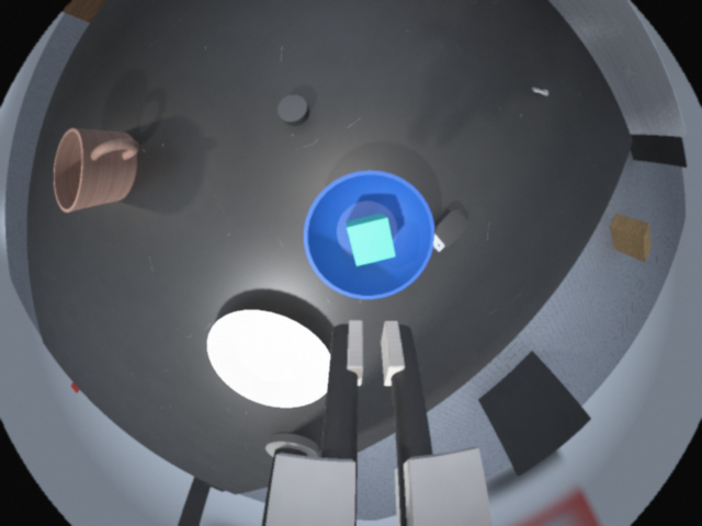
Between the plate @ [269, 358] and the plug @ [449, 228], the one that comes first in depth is the plug.
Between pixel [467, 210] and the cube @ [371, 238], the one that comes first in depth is the cube @ [371, 238].
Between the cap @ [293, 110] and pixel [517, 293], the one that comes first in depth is the cap @ [293, 110].
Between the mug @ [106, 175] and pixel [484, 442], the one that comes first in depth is the mug @ [106, 175].
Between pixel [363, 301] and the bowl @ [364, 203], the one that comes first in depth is the bowl @ [364, 203].
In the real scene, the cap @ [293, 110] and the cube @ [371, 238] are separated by 119mm, point to point.
